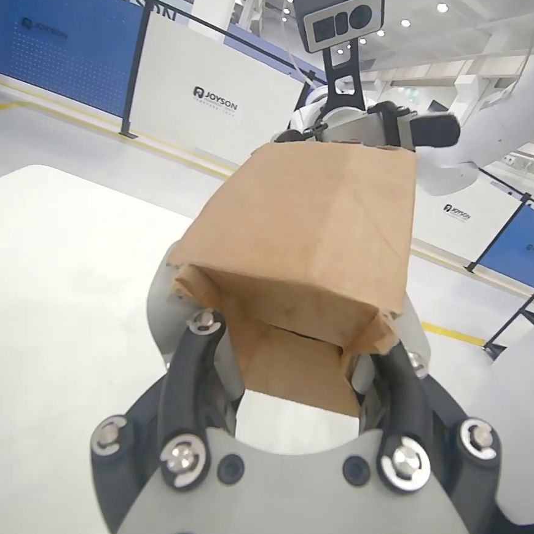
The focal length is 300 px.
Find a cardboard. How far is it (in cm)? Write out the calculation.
Position in the image: (301, 247)
Endpoints: (169, 255), (405, 285)
Size in pixels = √((405 - 169)² + (285 - 255)²) = 238 px
Physical size ≈ 6.9 cm
Distance = focal length · physical size / size in pixels = 300 · 6.9 / 238 = 8.7 cm
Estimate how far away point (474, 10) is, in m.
4.30
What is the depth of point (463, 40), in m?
5.12
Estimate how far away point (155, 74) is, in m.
2.50
